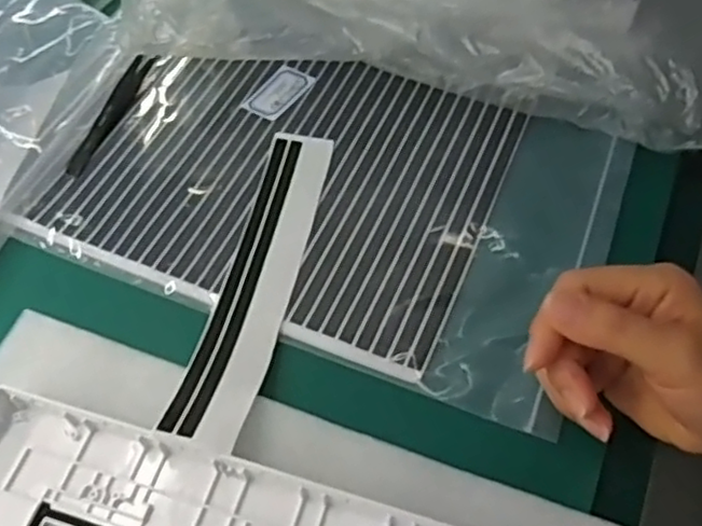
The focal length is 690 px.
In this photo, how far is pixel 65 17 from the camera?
47.9 cm

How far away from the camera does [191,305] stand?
0.39 m

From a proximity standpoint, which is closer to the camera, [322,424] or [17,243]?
[322,424]

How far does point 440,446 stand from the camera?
1.106 ft

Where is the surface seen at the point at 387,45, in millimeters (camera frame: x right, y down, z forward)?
(22, -133, 424)

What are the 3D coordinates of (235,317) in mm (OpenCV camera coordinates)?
(-64, 30, 380)

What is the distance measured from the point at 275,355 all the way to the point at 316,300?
0.04 m

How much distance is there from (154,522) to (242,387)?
0.07m

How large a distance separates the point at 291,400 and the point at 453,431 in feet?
0.27

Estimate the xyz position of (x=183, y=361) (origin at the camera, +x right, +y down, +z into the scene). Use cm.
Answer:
(-8.9, 5.3, 36.5)

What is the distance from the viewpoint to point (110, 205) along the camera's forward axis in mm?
435

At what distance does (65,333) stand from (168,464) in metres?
0.10

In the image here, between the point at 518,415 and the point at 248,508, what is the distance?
14.0 centimetres

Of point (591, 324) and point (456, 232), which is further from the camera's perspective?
point (456, 232)

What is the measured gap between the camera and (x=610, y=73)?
37.5 cm

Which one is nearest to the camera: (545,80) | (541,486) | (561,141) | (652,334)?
(652,334)

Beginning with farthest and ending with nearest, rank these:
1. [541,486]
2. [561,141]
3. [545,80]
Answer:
[561,141]
[545,80]
[541,486]

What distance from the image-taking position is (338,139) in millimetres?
458

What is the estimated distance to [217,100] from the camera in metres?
0.48

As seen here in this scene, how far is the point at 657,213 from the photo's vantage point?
42.2 cm

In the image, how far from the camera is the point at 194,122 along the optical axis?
47.6 cm

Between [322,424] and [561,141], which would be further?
[561,141]

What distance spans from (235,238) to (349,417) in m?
0.14
